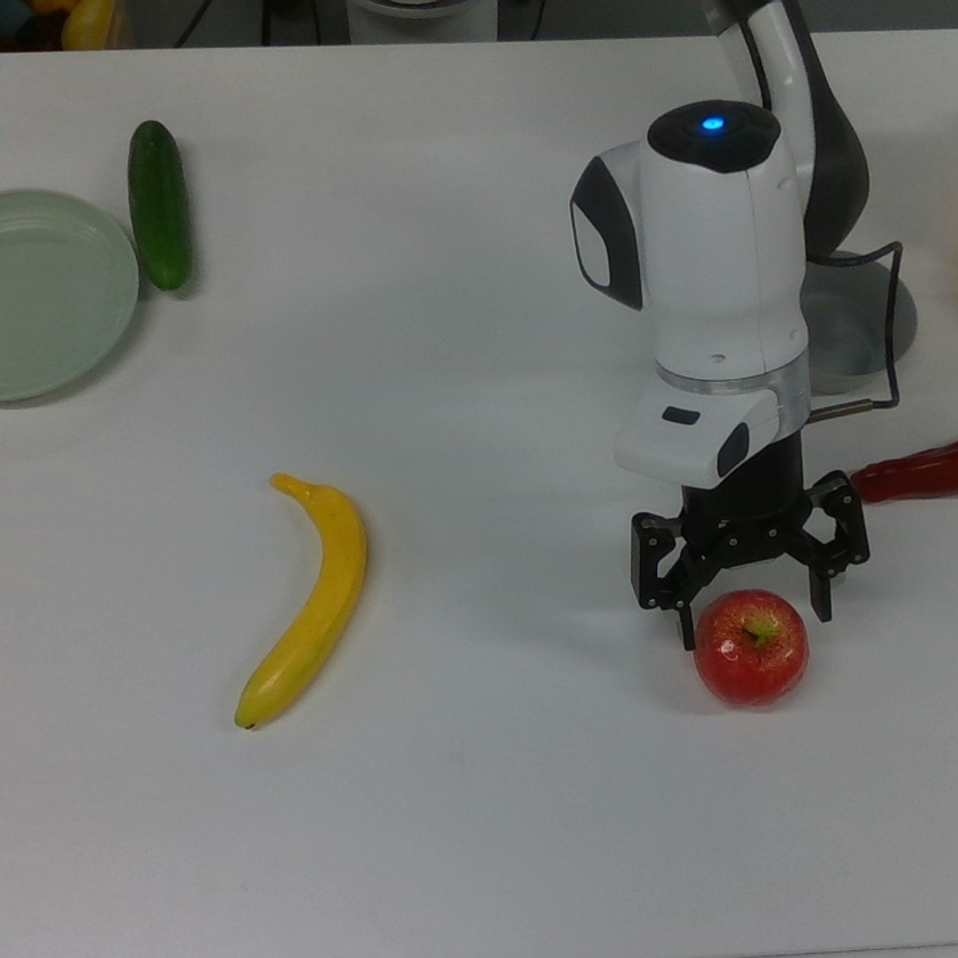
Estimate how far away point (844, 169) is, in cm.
70.3
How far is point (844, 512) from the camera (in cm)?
74.8
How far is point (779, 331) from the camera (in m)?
0.647
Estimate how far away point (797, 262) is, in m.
0.634
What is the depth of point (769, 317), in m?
0.640
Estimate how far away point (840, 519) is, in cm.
75.4
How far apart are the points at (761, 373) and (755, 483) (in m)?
0.077
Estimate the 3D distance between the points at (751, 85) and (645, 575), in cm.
31.2
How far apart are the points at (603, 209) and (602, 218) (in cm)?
0.6
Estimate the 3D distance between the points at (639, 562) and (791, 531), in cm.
9.8
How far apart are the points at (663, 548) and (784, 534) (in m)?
0.076
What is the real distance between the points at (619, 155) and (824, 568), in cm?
29.5
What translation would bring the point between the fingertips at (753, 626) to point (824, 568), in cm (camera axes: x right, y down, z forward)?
3.9, -4.1, -3.5
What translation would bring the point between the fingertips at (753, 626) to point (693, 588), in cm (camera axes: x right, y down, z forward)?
-4.7, -2.9, -3.9
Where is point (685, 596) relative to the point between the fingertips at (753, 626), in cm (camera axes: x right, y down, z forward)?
-5.1, -2.4, -3.7
